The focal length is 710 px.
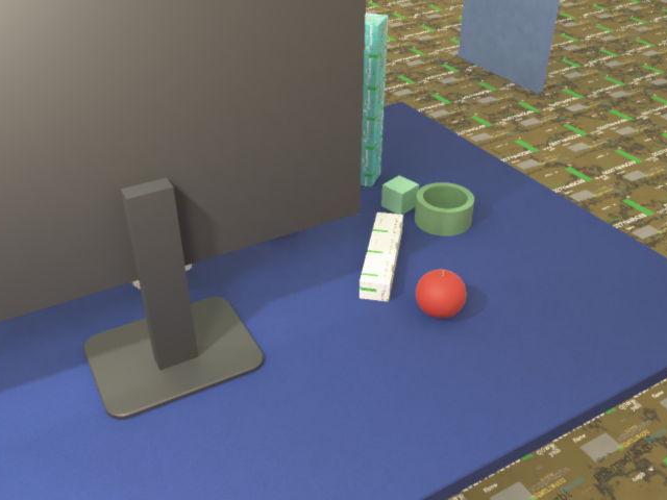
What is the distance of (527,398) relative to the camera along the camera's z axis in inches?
36.44

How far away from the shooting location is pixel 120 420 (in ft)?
2.911

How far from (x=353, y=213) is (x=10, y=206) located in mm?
455

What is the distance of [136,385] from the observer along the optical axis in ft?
3.025

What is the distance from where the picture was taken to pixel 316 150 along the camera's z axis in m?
0.917

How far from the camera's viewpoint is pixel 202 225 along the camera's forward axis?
0.890 meters

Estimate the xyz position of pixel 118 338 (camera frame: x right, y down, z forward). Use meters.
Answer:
(-0.306, 0.125, 0.996)

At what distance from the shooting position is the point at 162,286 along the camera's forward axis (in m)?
0.875

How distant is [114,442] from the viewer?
33.83 inches

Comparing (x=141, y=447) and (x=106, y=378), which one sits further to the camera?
(x=106, y=378)

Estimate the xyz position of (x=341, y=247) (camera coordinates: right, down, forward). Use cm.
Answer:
(1.3, -0.4, 119.6)

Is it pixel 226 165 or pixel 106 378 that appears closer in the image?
pixel 226 165

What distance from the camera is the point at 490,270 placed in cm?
114.6

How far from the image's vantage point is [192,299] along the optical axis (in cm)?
108.2

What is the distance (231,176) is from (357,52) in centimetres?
21.6

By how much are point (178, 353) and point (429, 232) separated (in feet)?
1.634

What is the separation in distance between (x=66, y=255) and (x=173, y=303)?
0.149 m

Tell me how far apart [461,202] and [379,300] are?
0.946 feet

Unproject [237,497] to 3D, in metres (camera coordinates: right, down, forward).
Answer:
(-0.109, 0.280, 0.799)

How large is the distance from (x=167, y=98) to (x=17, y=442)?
1.512 feet
